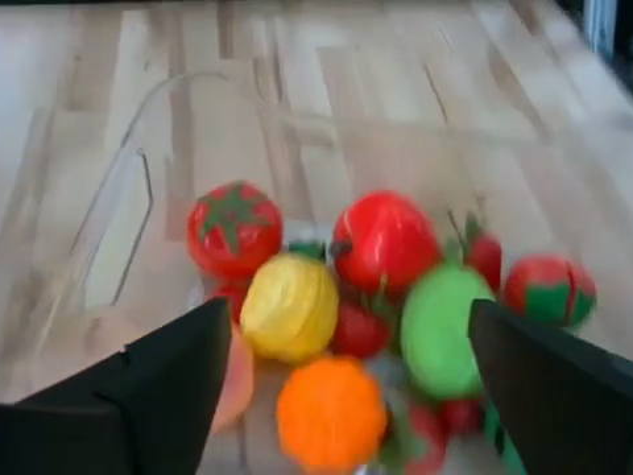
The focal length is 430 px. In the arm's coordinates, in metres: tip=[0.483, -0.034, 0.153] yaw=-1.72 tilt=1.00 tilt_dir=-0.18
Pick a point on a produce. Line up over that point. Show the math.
Produce: at (331, 411)
Where the gripper would land: (326, 419)
Offset right in the picture ~ 0.003 m
Offset up in the picture ~ 0.003 m
Picture right, in the arm's axes = (cos(yaw), sin(yaw)) = (cos(-1.72), sin(-1.72)) = (-0.149, -0.989)
Picture up, in the arm's axes = (-sin(yaw), cos(yaw)) = (0.989, -0.149)
Move = offset right * picture right + offset up * picture up = 0.003 * (-0.149, -0.989) + 0.003 * (0.989, -0.149) = (0.003, -0.003) m
Target = tip + move = (0.483, -0.034) + (0.003, -0.003) = (0.486, -0.037) m
Distance to move = sqrt(0.003**2 + (-0.003)**2) = 0.004 m
Lined up before the move (within 0.02 m)? 0.004 < 0.02, so yes
